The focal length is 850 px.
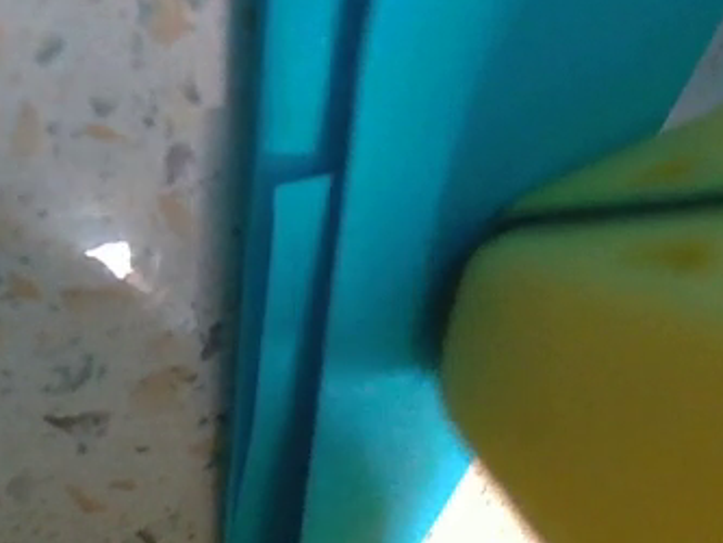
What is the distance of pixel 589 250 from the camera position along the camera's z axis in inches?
2.22

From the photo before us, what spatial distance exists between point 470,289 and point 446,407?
0.033 feet

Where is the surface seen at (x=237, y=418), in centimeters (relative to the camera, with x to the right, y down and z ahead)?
(-0.9, 1.1, 6.3)

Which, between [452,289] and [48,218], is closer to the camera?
[48,218]

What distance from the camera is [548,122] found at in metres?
0.07

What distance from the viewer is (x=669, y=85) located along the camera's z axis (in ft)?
0.25

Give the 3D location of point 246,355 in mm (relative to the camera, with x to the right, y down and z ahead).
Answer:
(-8, 6, 61)

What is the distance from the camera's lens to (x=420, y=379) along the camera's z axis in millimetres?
72

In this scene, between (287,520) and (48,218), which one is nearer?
(48,218)

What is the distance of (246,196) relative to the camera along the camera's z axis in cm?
5.6

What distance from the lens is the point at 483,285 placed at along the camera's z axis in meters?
0.06

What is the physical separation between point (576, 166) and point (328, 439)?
31mm

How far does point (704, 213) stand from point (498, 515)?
5.6 cm

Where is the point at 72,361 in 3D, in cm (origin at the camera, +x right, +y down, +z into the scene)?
(-1.8, 0.6, 5.2)

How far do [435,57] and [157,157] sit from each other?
0.76 inches

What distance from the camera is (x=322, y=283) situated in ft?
0.20

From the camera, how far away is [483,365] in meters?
0.06

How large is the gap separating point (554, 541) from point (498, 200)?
26 mm

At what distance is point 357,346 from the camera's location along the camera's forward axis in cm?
6.5
